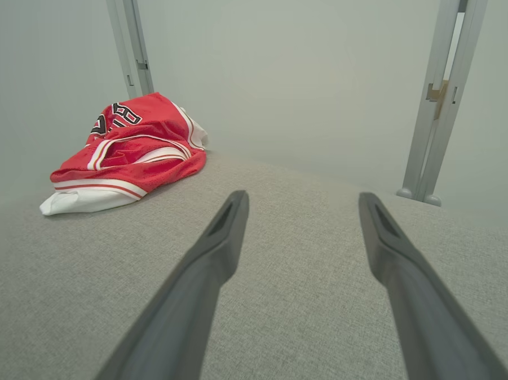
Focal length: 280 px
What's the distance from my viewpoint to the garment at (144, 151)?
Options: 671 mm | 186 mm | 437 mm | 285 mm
437 mm

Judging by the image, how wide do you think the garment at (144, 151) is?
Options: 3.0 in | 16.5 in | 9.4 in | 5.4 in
9.4 in

